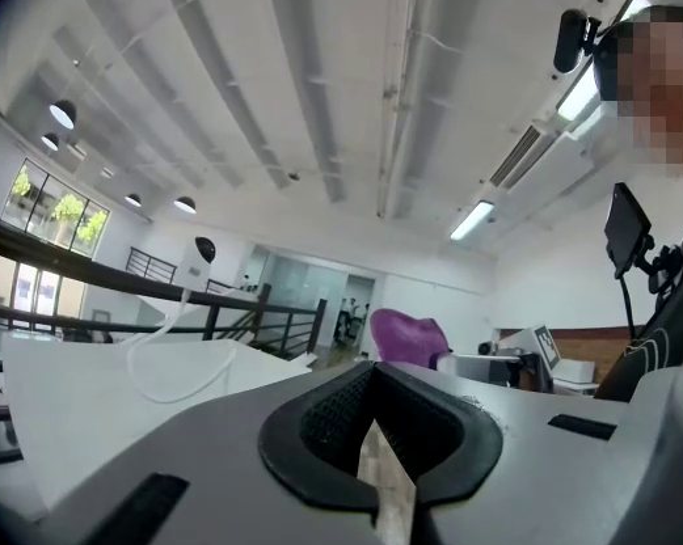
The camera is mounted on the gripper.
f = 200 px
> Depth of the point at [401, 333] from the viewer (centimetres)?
about 18.7 cm
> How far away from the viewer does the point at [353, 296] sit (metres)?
about 6.947 m
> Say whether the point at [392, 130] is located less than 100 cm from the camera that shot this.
no
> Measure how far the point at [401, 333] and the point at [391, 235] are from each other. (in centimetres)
about 479.6 cm
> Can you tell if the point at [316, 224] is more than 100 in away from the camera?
yes
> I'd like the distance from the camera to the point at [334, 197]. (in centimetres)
about 488.8 cm
